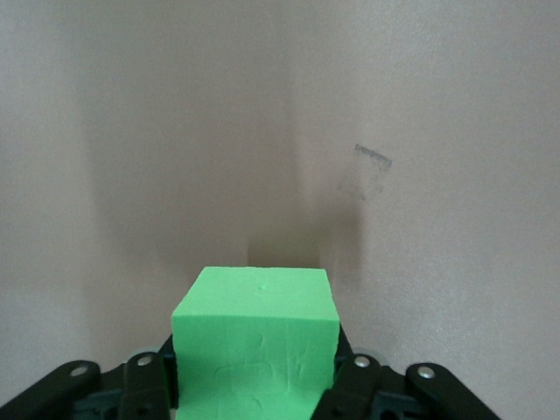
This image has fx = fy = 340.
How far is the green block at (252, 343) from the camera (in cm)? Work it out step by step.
Actual size ≈ 5.7 cm
Endpoints: (173, 343), (337, 343)
Apparent size = 337 − 173 = 164 px
Depth = focal length × actual size / apparent size = 340 × 5.7 / 164 = 11.8 cm
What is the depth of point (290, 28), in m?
0.17
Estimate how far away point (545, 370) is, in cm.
16.8
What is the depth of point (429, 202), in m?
0.17
